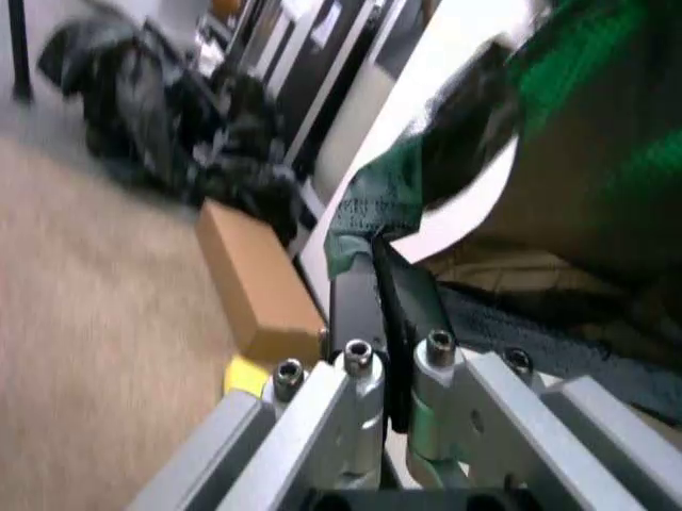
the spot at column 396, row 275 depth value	125 millimetres.
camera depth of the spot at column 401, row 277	124 millimetres.
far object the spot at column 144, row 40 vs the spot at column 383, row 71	The spot at column 383, row 71.
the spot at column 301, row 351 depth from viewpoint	659 millimetres.
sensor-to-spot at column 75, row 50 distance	606 millimetres.
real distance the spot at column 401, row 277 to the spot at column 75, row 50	738 millimetres.
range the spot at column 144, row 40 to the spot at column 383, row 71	728 millimetres.
